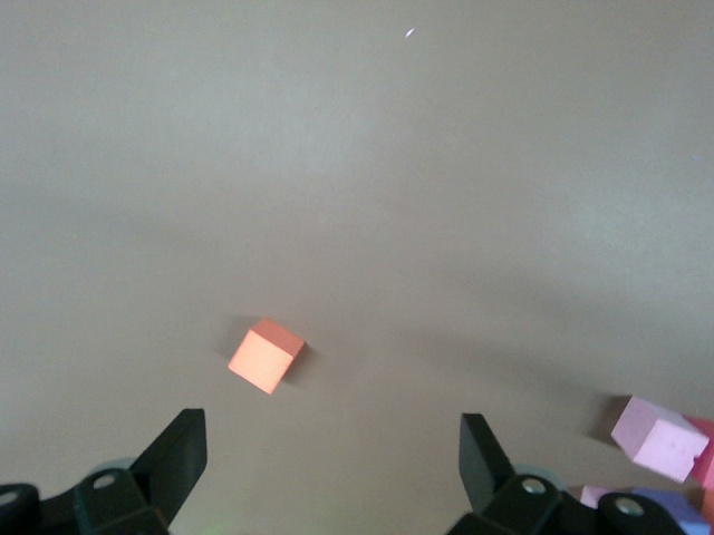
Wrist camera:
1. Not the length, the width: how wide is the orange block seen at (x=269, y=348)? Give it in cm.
6.3 cm
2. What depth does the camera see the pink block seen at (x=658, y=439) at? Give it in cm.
49.0 cm
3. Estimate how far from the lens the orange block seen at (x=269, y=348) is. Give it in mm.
520 mm
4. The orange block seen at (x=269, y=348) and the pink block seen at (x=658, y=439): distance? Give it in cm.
46.3 cm
